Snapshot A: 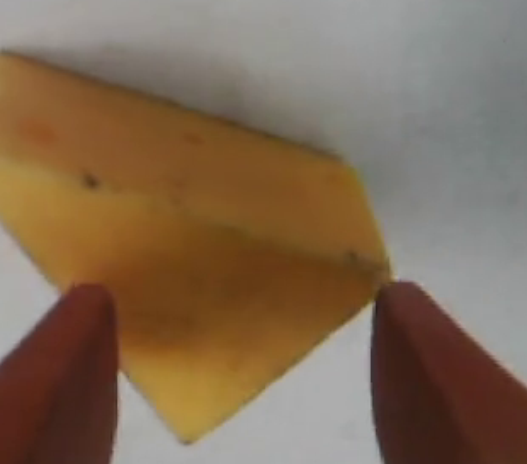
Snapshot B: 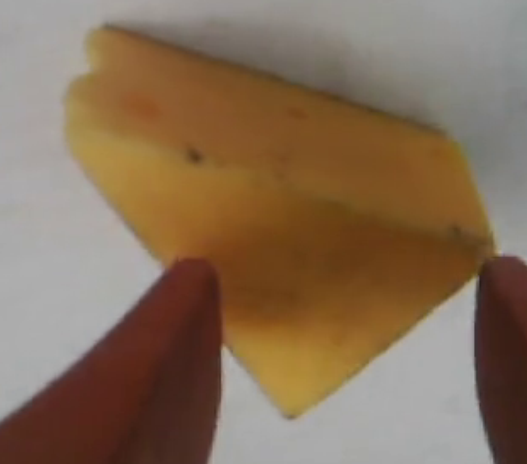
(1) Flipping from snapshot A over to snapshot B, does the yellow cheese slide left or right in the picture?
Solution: Right.
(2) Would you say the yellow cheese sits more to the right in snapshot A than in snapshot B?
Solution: No.
